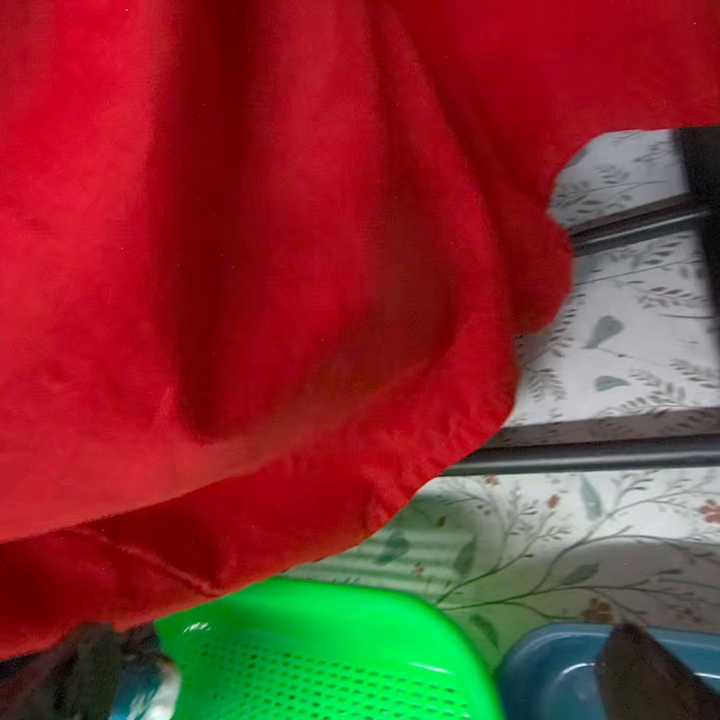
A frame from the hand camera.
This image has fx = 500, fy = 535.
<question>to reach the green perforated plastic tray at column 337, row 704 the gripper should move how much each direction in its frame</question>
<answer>2.1 centimeters left, 28.8 centimeters down and 16.5 centimeters forward to reach the green perforated plastic tray at column 337, row 704.</answer>
